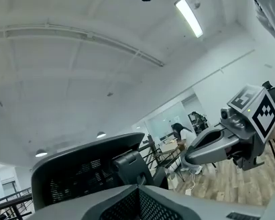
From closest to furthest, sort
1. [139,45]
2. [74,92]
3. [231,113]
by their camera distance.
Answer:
1. [231,113]
2. [139,45]
3. [74,92]

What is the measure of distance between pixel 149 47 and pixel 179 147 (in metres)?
2.606

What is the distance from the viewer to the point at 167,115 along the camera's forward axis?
5.106 m

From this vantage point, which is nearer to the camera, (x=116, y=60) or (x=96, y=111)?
(x=116, y=60)

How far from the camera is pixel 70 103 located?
3229mm

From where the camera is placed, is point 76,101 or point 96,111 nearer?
point 76,101

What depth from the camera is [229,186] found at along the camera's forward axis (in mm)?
835

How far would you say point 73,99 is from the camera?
316.6 centimetres

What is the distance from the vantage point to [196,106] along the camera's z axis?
4377mm

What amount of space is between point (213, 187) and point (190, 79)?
2847 millimetres

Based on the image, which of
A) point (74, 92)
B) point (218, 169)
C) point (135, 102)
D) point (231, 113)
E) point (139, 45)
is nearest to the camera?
point (231, 113)

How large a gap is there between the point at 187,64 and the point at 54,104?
437.0 cm

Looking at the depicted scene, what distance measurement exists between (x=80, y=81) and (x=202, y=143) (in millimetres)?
3319

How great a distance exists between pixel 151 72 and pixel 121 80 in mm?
1125

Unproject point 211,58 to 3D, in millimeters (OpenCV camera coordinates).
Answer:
(2084, -1614, 2498)

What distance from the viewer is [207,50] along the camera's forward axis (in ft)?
8.397

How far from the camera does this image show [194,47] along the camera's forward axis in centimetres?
279.6

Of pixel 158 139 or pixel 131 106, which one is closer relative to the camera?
pixel 158 139

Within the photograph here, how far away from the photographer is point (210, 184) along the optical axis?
111.3cm

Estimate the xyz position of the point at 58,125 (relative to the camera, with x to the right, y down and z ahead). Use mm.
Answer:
(-3330, 510, 3648)

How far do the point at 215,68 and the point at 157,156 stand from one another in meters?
2.874

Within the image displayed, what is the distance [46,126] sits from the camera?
10.686ft

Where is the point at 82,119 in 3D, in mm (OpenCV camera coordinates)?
(-2443, 321, 4181)
